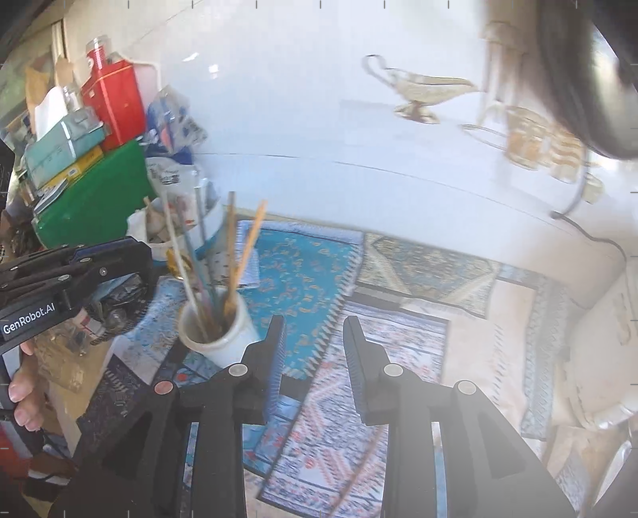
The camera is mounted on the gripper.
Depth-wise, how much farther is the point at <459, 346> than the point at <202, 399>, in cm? 24.7
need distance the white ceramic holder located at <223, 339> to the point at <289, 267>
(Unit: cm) 21.0
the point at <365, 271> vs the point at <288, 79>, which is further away point at <365, 271>
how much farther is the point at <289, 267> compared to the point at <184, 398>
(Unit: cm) 37.5
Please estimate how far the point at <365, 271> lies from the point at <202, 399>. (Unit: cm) 38.1
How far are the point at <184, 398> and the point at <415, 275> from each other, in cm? 40.3
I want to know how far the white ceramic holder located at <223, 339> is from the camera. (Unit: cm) 25.4
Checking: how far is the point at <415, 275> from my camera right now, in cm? 40.0
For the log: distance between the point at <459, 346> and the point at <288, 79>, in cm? 45.5
